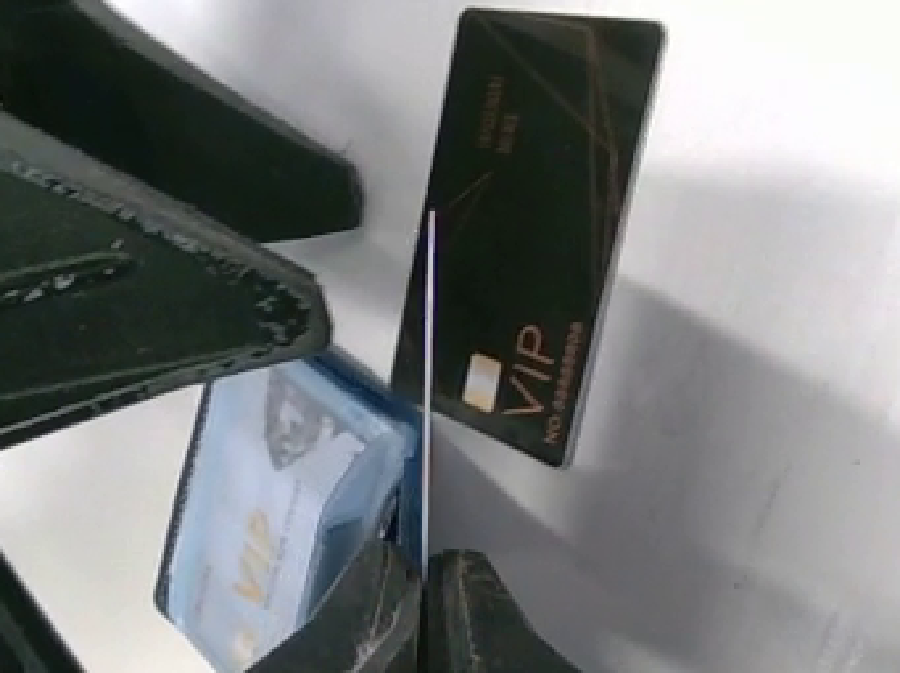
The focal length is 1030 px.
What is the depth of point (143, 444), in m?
0.317
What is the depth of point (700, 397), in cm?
18.2
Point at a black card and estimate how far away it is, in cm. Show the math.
Position in the image: (545, 101)
Edge pixels: (473, 425), (564, 18)
Span in the image = √((564 − 473)² + (425 − 18)²) = 417 px
Real span ≈ 8.3 cm
Depth = focal length × real span / span in the image = 1030 × 8.3 / 417 = 20.5 cm
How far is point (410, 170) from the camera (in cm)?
22.7
